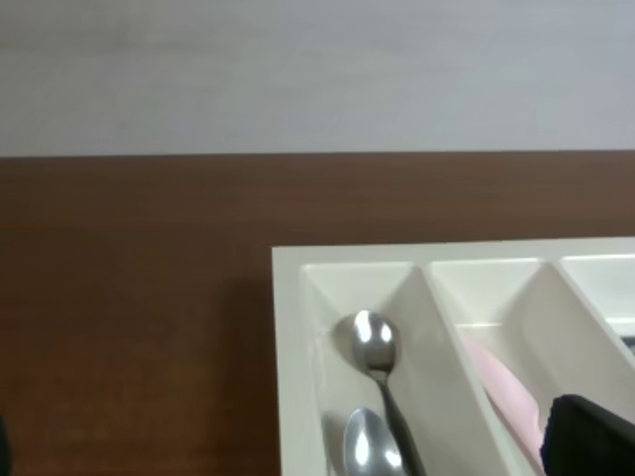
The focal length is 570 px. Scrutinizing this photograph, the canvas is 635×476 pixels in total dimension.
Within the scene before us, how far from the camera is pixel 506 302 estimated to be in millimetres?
372

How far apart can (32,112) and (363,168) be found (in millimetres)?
353

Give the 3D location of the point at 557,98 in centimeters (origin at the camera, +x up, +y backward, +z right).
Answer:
(14.7, -60.7, 25.0)

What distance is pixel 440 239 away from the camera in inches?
18.66

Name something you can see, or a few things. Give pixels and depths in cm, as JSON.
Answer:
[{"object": "small spoons", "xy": [370, 438], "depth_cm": 27.4}]

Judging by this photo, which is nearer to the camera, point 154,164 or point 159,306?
point 159,306

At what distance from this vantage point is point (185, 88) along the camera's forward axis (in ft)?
1.88

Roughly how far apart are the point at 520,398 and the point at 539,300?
6.7cm

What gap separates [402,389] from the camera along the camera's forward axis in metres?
0.33

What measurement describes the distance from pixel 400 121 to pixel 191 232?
10.44 inches

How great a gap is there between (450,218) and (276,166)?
0.19 metres

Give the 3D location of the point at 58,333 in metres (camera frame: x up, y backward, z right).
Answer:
(-0.063, -0.363, -0.171)

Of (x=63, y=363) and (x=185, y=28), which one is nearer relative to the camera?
(x=63, y=363)

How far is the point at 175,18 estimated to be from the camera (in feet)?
1.77

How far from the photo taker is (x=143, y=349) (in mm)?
352

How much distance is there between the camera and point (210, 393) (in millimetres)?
324

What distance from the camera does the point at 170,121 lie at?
591mm

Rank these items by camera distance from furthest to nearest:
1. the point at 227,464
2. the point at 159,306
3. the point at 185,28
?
1. the point at 185,28
2. the point at 159,306
3. the point at 227,464
